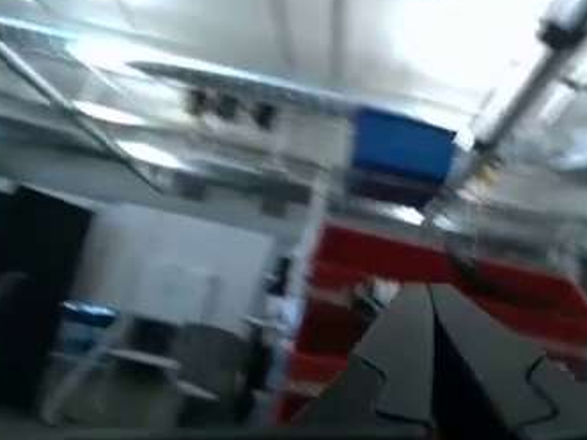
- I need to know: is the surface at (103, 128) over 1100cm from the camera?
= no
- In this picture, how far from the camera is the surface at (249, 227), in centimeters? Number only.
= 516.9
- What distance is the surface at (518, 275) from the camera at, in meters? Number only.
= 2.088
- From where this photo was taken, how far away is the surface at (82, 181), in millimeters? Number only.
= 5400
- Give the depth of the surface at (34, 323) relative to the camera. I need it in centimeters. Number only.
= 448.6
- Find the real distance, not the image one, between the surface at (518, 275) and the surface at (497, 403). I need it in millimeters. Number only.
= 2199
